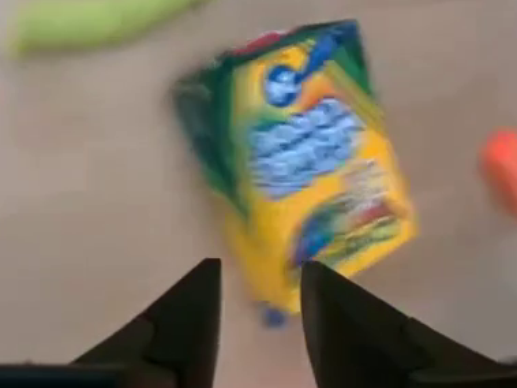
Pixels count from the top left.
How much approach distance remains between the fingertips and the yellow-green implement at pixel (x=112, y=12) (mm)? A rough figure will do. Format: JSON
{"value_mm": 62}
sideways move needed to align with the yellow-green implement at pixel (x=112, y=12) (mm)? A rough figure will do. Format: JSON Count right as positive.
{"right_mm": -45}
Looking at the wrist camera feed, what's the up/down separation between the yellow-green implement at pixel (x=112, y=12) and the gripper's pointing line (mm)? A rough figure will do. Format: JSON Count down as positive.
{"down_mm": -64}
